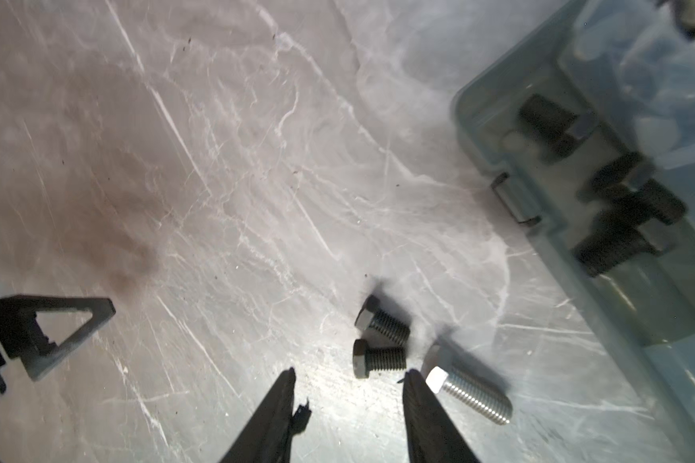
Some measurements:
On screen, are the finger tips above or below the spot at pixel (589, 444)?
Above.
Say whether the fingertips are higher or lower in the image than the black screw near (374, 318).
Lower.
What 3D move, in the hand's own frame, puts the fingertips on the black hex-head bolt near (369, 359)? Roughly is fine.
Right by 0.01m / down by 0.06m / forward by 0.06m.
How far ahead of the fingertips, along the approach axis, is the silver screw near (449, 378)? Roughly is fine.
0.04m.
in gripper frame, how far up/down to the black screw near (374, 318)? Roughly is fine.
Down by 0.04m.
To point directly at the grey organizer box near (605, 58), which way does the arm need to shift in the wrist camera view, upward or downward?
Up.
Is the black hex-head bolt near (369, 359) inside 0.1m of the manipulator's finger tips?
Yes.
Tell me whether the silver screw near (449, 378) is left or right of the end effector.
Right.
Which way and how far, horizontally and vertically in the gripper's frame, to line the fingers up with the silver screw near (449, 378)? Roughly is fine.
Right by 0.06m / down by 0.05m.
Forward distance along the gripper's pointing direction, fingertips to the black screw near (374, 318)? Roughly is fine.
0.07m.
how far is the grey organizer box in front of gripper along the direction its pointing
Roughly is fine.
0.08m.
